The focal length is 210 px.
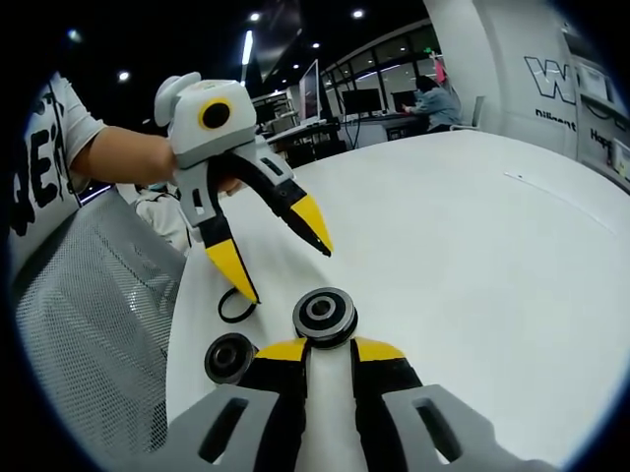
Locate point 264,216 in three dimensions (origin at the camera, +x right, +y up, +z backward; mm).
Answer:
(-99, 40, -330)

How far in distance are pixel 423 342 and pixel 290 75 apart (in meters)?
5.337

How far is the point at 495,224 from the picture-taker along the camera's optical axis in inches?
6.85

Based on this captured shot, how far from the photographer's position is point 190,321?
0.167 m

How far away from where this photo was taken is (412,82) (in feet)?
8.200

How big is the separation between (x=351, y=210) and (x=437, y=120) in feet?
6.325

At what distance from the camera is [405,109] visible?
1768 mm

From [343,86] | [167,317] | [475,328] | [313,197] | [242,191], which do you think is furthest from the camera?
[343,86]

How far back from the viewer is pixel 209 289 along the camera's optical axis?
204 millimetres

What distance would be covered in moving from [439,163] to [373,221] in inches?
10.53

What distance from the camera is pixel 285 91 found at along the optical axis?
401.2 cm

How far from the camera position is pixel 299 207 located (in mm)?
156

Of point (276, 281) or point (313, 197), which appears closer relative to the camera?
point (276, 281)

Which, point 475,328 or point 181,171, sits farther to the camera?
point 181,171

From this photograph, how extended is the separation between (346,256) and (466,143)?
2.055 feet

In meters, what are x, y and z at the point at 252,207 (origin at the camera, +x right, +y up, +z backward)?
(-0.141, 0.065, -0.385)

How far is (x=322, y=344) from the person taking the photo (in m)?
0.118
